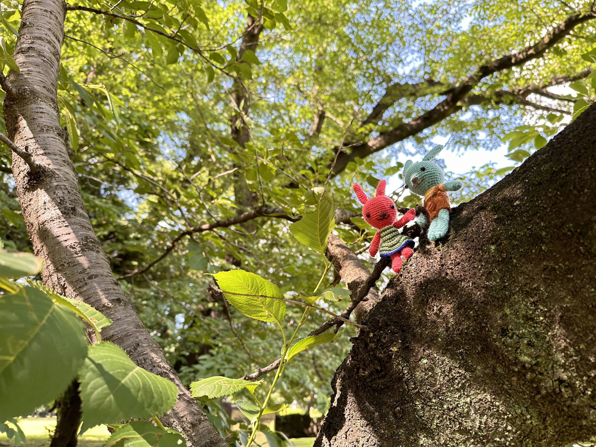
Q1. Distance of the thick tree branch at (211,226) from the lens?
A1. From where the picture was taken, the thick tree branch at (211,226) is about 1.277 m away.

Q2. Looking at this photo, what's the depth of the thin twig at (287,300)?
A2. In camera coordinates, the thin twig at (287,300) has a depth of 0.423 m.

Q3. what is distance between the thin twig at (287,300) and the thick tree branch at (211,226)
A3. The 3D distance between the thin twig at (287,300) and the thick tree branch at (211,226) comes to 0.902 m.

